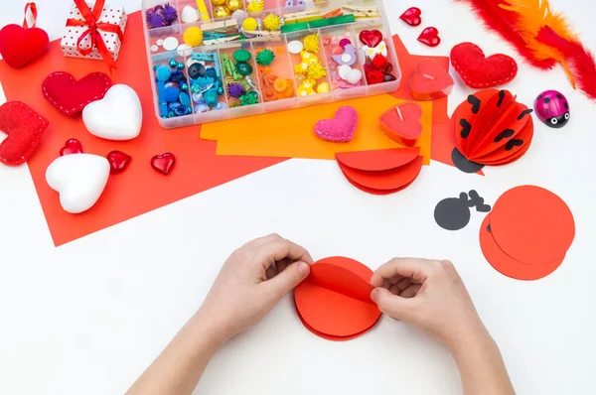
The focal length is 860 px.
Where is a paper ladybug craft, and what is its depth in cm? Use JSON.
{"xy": [491, 130], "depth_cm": 82.1}
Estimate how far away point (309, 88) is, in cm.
86.0
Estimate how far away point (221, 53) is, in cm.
87.8
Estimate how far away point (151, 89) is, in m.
0.86
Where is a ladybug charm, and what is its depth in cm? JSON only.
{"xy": [552, 109], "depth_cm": 84.4}
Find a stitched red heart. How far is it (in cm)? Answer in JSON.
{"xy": [74, 90], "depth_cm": 85.0}
